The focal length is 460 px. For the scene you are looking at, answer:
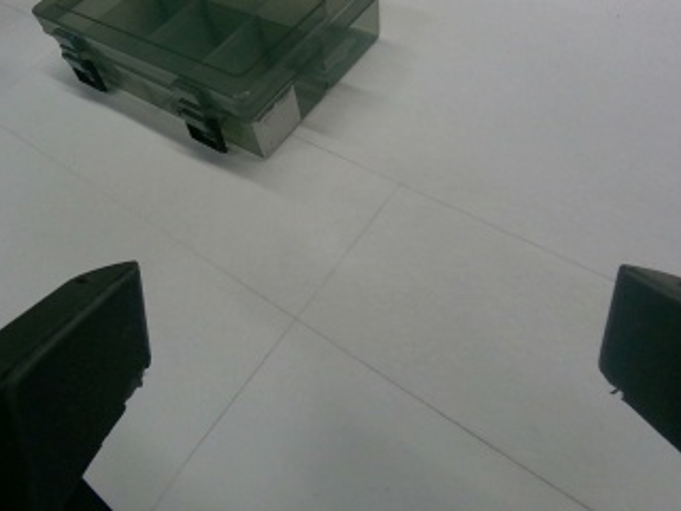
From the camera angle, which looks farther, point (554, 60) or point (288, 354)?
point (554, 60)

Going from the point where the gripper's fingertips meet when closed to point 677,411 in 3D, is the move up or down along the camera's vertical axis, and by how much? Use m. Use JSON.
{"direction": "down", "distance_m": 0.019}

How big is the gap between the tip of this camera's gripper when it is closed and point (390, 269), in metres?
0.12

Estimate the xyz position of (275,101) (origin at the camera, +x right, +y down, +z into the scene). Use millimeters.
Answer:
(-35, -83, 248)

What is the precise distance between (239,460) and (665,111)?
285mm

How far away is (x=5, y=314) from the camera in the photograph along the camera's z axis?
0.24 m

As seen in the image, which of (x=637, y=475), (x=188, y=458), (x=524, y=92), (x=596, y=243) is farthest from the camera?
(x=524, y=92)

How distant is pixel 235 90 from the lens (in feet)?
0.77

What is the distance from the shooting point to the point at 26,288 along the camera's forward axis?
0.25 metres

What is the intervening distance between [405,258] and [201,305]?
0.345 ft

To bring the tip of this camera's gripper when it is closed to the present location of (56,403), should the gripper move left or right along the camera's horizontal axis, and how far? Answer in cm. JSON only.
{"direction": "left", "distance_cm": 4.6}

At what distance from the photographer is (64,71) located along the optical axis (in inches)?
13.53

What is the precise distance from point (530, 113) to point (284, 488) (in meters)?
0.23

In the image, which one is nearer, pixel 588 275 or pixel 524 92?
pixel 588 275

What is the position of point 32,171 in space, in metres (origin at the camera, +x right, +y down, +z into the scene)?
(-0.200, -0.055, 0.294)

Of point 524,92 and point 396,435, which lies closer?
point 396,435

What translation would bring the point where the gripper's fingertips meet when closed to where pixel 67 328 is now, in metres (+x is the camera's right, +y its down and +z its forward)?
(-0.046, 0.004, -0.047)

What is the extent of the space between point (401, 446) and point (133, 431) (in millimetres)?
119

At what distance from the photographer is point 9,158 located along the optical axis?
30.3cm

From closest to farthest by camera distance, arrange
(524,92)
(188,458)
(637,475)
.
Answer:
(637,475) → (188,458) → (524,92)

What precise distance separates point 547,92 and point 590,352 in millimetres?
158

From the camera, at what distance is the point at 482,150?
0.850 ft

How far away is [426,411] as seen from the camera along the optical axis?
195 millimetres

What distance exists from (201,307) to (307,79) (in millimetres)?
141

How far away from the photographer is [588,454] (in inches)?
7.10

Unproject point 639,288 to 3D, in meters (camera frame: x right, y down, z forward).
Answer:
(0.053, 0.006, 0.083)

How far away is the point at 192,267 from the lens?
24.4 centimetres
